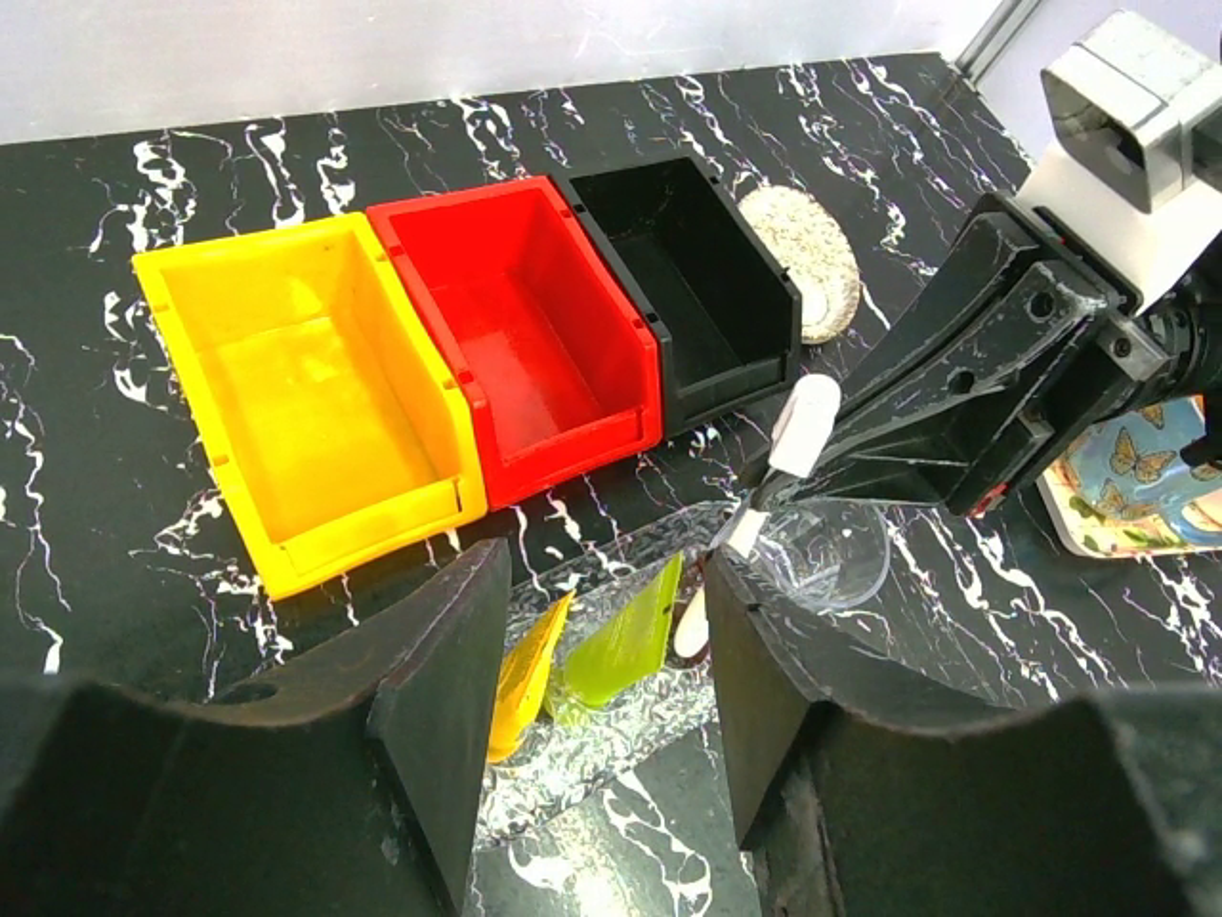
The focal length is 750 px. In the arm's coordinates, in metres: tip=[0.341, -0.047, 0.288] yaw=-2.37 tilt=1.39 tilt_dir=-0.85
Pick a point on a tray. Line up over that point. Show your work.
Tray: at (333, 415)
Spot straight below the gripper: (461, 758)
Offset right in the image: about -0.098 m
Offset up in the image: about 0.186 m
Image right, in the arm's axes = (cos(yaw), sin(yaw)) = (cos(-2.37), sin(-2.37)) = (-0.717, -0.697)
Image up, in the arm's axes = (-sin(yaw), cos(yaw)) = (0.697, -0.717)
Move = offset right * image right + offset up * image up = -0.098 * (-0.717, -0.697) + 0.186 * (0.697, -0.717) = (0.200, -0.065) m
New position = tip + move = (0.341, -0.047) + (0.200, -0.065) = (0.541, -0.112) m
Length of the move = sqrt(0.200^2 + (-0.065)^2) = 0.210 m
Lined up to begin with (within 0.02 m)? 0.210 >= 0.02, so no
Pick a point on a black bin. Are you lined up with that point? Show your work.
Black bin: at (718, 304)
Spot straight below the gripper: (461, 758)
Offset right in the image: about 0.149 m
Offset up in the image: about 0.320 m
Image right, in the arm's axes = (cos(yaw), sin(yaw)) = (cos(-2.37), sin(-2.37)) = (-0.717, -0.697)
Image up, in the arm's axes = (-sin(yaw), cos(yaw)) = (0.697, -0.717)
Move = offset right * image right + offset up * image up = 0.149 * (-0.717, -0.697) + 0.320 * (0.697, -0.717) = (0.116, -0.333) m
New position = tip + move = (0.341, -0.047) + (0.116, -0.333) = (0.457, -0.380) m
Length of the move = sqrt(0.116^2 + (-0.333)^2) = 0.353 m
Lined up (within 0.02 m)? 0.353 >= 0.02, so no
